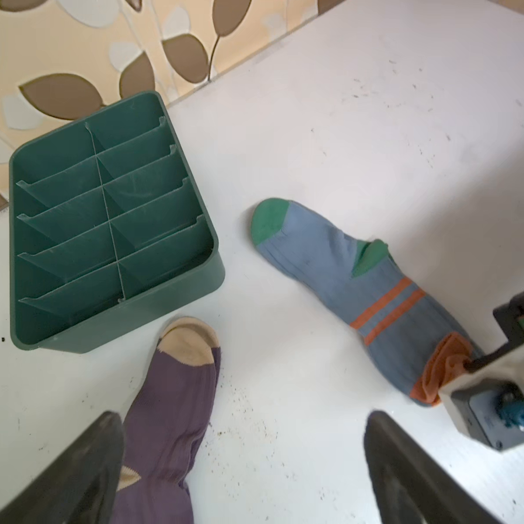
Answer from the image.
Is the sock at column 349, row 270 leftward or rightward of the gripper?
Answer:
Right.
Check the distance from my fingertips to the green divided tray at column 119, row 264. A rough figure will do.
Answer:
~29 cm.
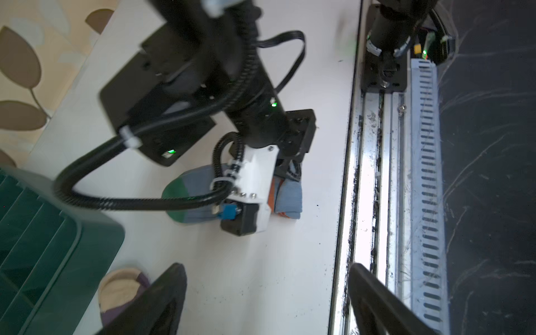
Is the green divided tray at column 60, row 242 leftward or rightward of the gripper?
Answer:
Left.
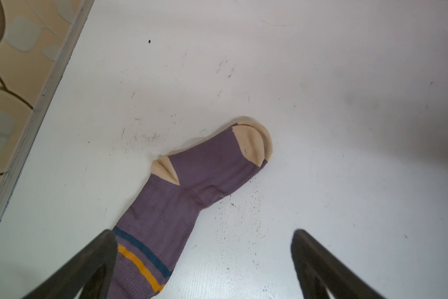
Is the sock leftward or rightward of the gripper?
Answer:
Left.
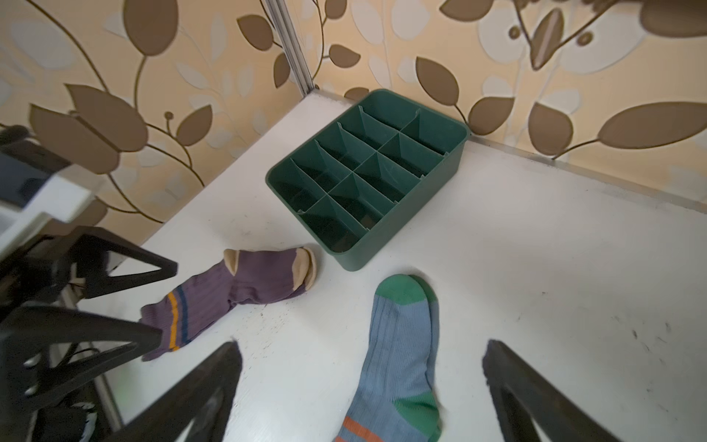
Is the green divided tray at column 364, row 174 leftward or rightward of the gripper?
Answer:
Right.
